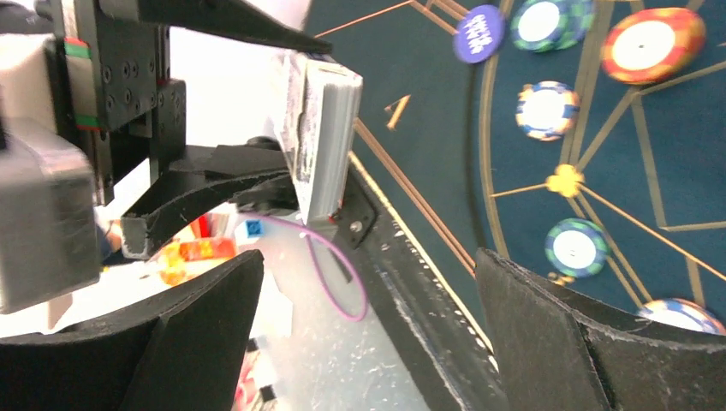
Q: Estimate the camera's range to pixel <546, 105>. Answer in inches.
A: about 10.6 in
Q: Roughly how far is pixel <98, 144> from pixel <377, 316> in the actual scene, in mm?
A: about 377 mm
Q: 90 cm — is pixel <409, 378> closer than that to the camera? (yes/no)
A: yes
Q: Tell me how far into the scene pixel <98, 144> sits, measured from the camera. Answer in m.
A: about 0.139 m
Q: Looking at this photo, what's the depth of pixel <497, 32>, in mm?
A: about 307 mm
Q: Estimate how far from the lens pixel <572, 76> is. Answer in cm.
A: about 26.8 cm
